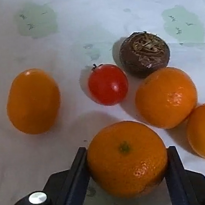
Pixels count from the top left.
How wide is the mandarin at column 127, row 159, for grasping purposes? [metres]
Maybe 0.038 m.
